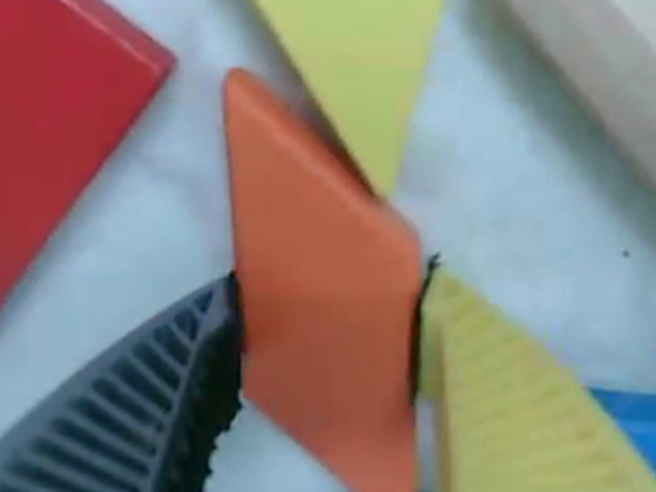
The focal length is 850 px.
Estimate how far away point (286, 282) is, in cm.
11.3
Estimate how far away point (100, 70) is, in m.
0.10
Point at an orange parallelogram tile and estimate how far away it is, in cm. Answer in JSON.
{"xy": [329, 265], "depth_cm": 11.1}
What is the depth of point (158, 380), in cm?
10.0
